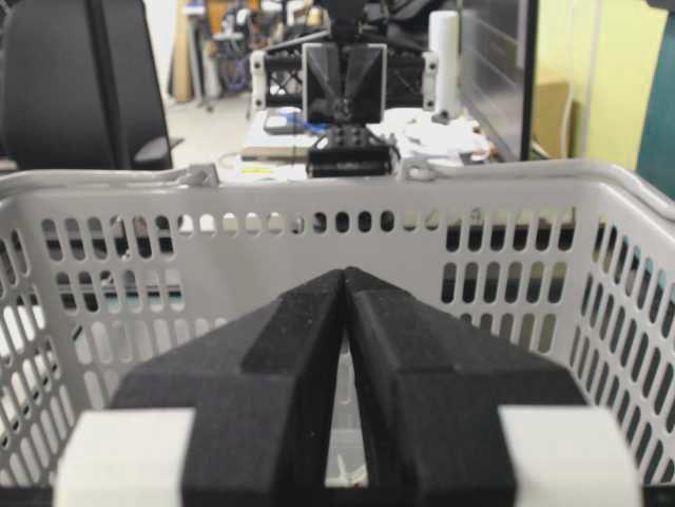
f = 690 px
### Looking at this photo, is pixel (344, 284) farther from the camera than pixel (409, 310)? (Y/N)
Y

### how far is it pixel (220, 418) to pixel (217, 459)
About 0.005 m apart.

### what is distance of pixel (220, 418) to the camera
Around 0.078 m.

